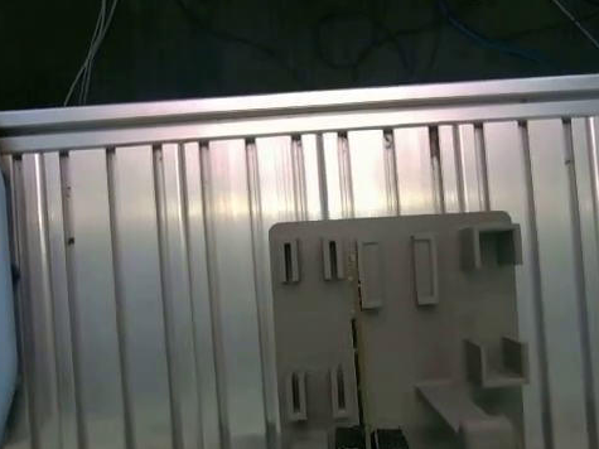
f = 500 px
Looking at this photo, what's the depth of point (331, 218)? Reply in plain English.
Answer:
In camera coordinates, point (331, 218) has a depth of 42.9 cm.
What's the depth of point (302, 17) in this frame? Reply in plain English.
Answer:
As far as I can tell, point (302, 17) is 131.0 cm from the camera.
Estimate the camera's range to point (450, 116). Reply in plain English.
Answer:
The distance from the camera to point (450, 116) is 43.4 cm.
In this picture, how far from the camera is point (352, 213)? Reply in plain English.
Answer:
Looking through the camera, point (352, 213) is about 43.0 cm away.
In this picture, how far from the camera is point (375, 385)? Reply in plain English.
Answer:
From where the picture was taken, point (375, 385) is about 40.7 cm away.
